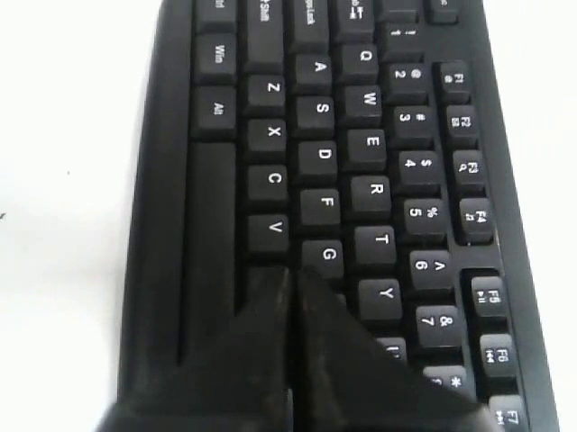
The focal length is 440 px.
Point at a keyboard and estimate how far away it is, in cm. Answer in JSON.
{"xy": [323, 135], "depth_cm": 17.3}
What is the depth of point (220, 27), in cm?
18.5
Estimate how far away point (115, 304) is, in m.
0.168
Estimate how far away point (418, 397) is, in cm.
5.8
